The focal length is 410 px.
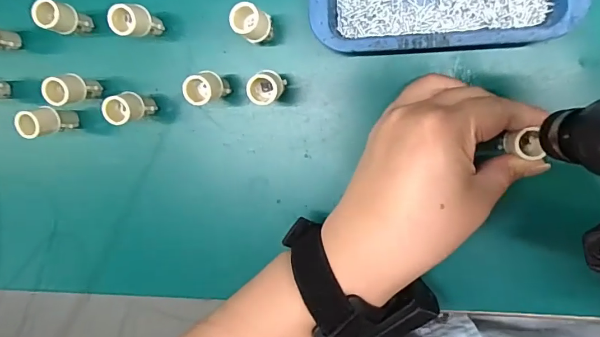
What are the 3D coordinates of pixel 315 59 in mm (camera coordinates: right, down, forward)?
(10, -75, 281)

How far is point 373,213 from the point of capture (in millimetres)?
225

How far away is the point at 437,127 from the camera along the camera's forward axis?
0.668 ft

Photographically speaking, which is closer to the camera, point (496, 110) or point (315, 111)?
point (496, 110)

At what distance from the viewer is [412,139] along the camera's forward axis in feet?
0.69

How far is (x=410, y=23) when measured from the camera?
0.845 feet

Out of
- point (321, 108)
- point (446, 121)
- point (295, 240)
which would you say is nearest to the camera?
point (446, 121)

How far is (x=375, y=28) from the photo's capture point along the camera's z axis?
262mm

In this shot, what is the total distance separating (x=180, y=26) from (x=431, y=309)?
0.26 metres

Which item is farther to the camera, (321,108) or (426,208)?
(321,108)

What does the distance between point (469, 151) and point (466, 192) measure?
0.02 meters

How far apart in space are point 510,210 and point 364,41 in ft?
0.48

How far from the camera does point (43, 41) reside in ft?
1.06

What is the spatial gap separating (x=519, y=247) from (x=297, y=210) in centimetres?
15.1

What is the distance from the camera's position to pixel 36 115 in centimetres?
27.5

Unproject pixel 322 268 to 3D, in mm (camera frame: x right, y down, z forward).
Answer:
(12, 54, 227)

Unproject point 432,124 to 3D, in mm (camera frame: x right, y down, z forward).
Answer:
(66, -22, 205)

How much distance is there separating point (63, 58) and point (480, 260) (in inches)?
14.12

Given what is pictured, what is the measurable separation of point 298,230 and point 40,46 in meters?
0.25

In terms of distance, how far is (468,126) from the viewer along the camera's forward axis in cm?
20.4

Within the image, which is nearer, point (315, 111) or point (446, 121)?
point (446, 121)

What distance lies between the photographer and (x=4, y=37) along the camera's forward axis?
0.29 m

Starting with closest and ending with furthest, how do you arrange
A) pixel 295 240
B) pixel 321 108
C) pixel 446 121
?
1. pixel 446 121
2. pixel 295 240
3. pixel 321 108
